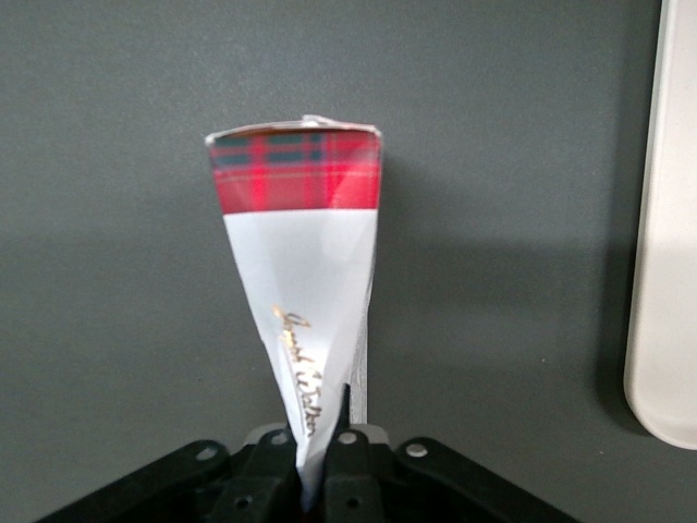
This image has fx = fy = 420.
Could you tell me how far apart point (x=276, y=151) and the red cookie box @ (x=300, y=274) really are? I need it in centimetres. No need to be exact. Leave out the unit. 3
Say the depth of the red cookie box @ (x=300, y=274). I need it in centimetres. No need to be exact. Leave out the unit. 11
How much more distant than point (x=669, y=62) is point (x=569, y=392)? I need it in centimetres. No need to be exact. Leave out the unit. 3
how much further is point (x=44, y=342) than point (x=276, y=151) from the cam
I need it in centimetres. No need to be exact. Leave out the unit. 12
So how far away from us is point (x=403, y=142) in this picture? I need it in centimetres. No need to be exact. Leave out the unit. 20
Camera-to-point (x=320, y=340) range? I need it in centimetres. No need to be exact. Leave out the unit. 11
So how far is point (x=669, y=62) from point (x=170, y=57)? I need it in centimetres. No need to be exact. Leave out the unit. 22
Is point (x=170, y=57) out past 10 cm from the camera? Yep
